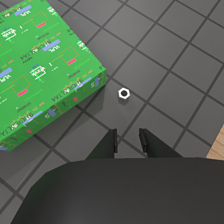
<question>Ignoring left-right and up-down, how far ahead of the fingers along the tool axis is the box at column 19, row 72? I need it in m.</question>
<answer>0.067 m.</answer>
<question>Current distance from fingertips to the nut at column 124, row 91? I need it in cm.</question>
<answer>9.6 cm.</answer>
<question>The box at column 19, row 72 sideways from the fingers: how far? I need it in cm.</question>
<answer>11.0 cm left.</answer>
